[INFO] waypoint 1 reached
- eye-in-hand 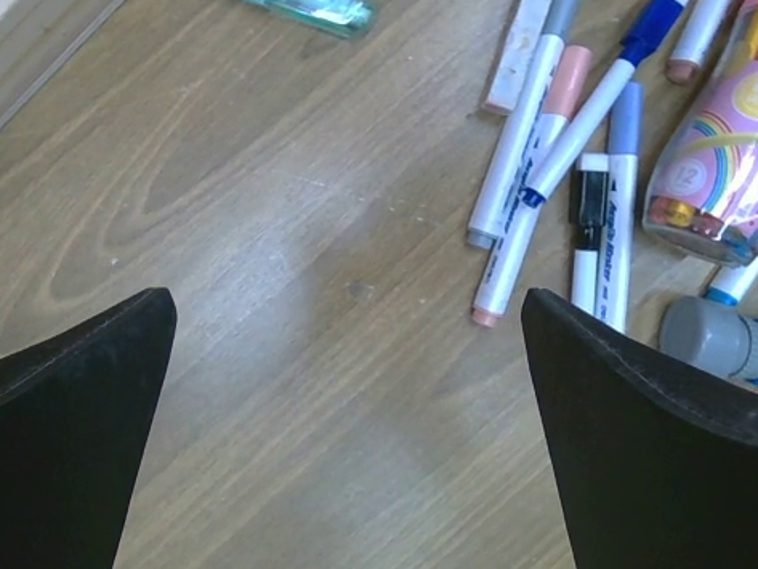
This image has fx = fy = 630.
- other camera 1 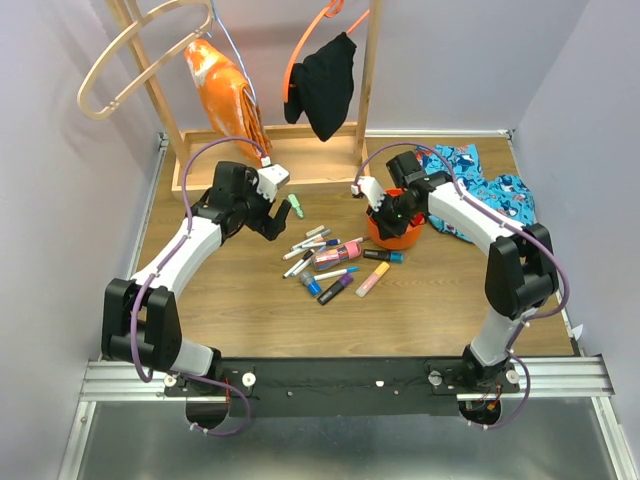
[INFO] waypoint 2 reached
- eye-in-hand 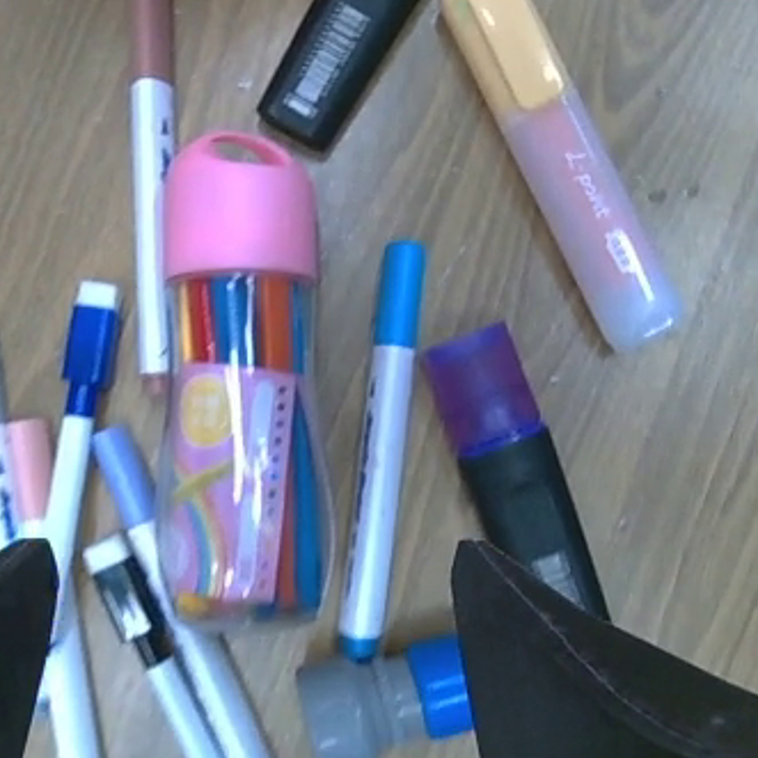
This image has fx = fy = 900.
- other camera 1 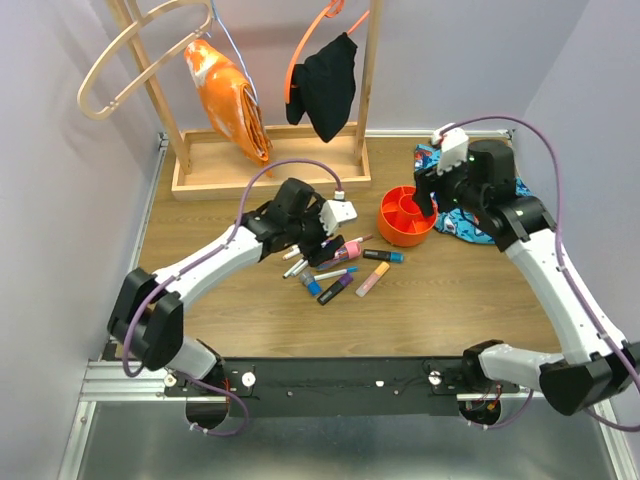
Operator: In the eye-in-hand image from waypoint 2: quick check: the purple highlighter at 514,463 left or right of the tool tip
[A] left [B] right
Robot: B
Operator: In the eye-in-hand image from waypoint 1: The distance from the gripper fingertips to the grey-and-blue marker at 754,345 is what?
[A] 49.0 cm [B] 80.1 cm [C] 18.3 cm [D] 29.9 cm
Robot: C
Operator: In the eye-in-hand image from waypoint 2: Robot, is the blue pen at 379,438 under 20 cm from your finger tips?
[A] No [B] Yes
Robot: B
